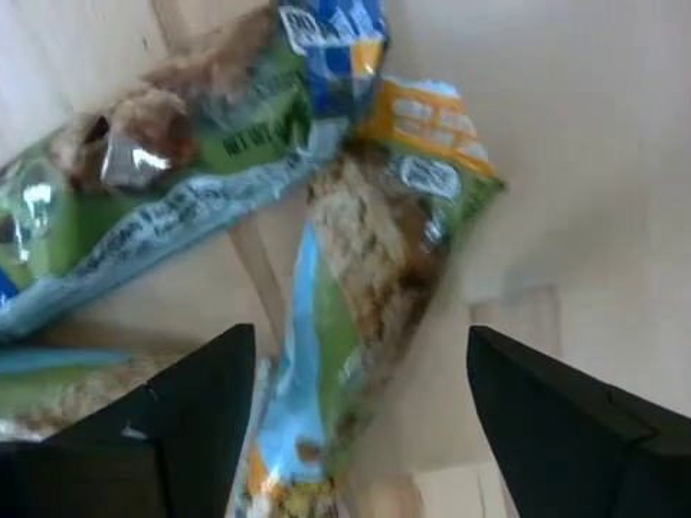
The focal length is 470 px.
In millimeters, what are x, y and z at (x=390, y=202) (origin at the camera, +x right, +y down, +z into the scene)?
(8, -11, 88)

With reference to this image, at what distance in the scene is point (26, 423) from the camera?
0.335ft

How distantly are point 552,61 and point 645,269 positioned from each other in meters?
0.06

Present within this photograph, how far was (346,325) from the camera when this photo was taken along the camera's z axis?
0.09m

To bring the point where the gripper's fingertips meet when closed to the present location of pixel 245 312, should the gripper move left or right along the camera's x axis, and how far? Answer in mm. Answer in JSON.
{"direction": "left", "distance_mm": 29}

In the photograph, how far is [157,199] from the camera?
0.09 metres

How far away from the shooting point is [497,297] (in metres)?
0.12

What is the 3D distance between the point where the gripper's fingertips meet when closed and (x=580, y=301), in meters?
0.06

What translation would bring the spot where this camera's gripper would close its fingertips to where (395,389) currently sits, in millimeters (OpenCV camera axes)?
(9, 15, 16)

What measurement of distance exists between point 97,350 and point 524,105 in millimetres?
115

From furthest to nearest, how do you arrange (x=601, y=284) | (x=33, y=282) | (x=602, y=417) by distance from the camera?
(x=601, y=284)
(x=33, y=282)
(x=602, y=417)

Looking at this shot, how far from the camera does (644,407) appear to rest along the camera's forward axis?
0.07 metres

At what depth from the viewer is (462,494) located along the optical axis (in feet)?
0.46

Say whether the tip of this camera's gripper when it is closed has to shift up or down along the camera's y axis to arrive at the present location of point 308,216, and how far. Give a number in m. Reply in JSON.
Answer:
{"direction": "up", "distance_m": 0.029}

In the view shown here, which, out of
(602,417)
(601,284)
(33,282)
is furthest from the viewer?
(601,284)

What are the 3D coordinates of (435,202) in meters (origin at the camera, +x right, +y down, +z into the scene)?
(0.017, -0.011, 0.088)

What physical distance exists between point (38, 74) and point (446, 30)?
0.281 ft

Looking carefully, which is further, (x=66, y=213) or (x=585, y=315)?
(x=585, y=315)

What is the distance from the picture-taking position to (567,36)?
0.10 m

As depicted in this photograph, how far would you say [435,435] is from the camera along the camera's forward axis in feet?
0.43

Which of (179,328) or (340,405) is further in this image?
(179,328)

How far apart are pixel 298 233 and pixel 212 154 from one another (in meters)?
0.03

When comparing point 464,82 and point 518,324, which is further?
point 518,324

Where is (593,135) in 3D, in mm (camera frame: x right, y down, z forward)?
(53, -26, 102)

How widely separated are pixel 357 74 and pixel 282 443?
77mm

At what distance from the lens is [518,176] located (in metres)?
0.10

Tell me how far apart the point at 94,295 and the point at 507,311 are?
0.10 m
